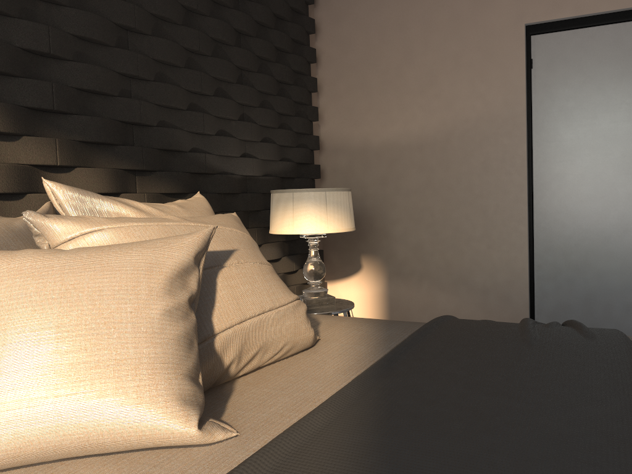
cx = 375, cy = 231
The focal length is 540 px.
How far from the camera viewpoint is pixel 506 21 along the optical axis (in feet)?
11.1

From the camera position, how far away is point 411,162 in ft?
12.1

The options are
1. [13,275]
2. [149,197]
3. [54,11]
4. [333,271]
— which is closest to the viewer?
[13,275]

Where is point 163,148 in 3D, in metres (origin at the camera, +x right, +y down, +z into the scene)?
(-0.96, -0.38, 2.45)

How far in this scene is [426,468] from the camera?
0.82 meters

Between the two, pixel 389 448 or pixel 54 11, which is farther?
pixel 54 11

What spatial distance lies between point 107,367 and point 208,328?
1.02 feet

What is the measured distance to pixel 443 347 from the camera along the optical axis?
1.46 m

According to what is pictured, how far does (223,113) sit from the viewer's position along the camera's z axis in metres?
2.83

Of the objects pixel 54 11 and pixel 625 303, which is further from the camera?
pixel 625 303

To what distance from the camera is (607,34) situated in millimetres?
3214

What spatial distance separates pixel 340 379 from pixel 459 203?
2.45 m

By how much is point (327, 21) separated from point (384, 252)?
5.57 feet

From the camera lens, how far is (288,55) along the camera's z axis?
3474mm

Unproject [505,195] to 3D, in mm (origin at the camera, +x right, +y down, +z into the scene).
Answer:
(829, -227, 3461)

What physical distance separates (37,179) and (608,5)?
3.05 meters

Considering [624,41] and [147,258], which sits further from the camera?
[624,41]

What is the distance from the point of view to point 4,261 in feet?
3.22

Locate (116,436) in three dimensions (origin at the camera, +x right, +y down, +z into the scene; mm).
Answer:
(-425, 336, 890)

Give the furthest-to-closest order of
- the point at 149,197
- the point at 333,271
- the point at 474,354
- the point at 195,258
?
the point at 333,271 > the point at 149,197 > the point at 474,354 > the point at 195,258

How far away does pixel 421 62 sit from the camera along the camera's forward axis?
3624 millimetres

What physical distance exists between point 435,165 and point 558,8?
1.19m

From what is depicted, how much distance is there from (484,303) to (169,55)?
2354 mm
